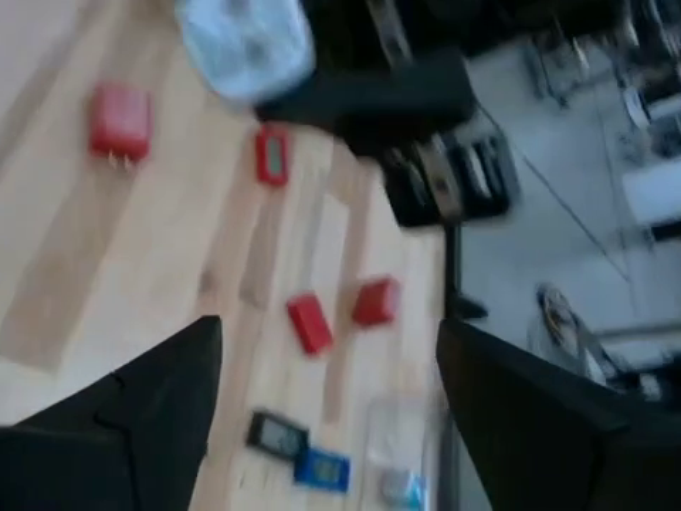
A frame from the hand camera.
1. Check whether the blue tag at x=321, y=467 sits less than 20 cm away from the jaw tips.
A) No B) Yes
A
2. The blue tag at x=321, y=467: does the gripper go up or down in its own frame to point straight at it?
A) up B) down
B
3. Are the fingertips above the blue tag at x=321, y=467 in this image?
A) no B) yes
B
